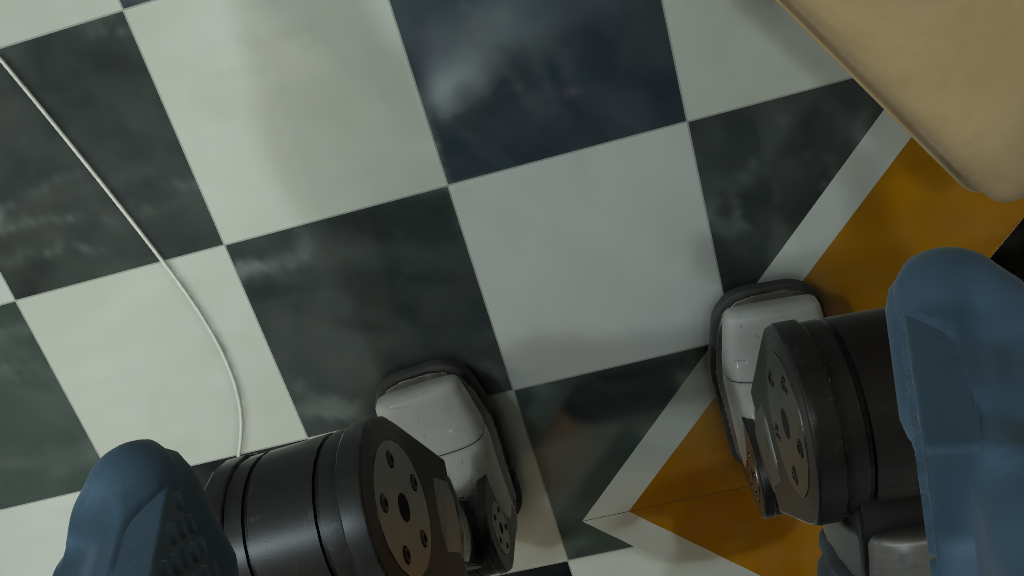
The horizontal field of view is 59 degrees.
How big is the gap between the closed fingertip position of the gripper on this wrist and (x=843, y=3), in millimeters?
263

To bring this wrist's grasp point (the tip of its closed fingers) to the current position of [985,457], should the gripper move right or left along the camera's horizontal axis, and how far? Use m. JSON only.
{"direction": "right", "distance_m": 0.042}

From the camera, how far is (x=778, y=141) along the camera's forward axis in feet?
2.605

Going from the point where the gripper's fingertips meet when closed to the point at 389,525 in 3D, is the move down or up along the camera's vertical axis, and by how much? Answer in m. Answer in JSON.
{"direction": "down", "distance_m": 0.125}

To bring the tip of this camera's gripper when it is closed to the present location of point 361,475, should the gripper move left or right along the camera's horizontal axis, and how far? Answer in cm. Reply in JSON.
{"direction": "left", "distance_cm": 9.4}

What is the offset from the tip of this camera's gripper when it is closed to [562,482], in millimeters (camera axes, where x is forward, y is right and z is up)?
(808, 49, -182)

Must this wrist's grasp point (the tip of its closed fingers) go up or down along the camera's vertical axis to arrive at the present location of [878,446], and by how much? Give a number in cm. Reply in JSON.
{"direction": "down", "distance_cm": 6.6}

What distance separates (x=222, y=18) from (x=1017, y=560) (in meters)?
0.786

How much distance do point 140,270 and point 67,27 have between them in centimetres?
22.5

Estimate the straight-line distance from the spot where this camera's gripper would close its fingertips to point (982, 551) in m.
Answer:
0.062

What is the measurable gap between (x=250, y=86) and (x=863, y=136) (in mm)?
538

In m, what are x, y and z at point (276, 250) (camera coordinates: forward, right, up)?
(0.846, -0.221, 0.035)

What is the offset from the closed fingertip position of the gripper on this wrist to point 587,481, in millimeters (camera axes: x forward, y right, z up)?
(806, 75, -181)

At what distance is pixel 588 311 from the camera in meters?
0.863

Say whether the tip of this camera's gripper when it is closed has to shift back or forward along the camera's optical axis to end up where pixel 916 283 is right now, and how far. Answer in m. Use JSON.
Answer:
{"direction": "back", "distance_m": 0.021}

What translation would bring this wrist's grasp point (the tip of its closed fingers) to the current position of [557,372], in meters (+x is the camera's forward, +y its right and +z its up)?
(0.756, 0.041, -0.063)

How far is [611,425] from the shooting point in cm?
91.3

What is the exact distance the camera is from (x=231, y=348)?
0.889 m

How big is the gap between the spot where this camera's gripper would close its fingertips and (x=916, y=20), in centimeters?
27.3

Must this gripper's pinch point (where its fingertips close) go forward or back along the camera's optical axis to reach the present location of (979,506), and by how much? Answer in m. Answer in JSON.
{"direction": "back", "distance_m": 0.047}
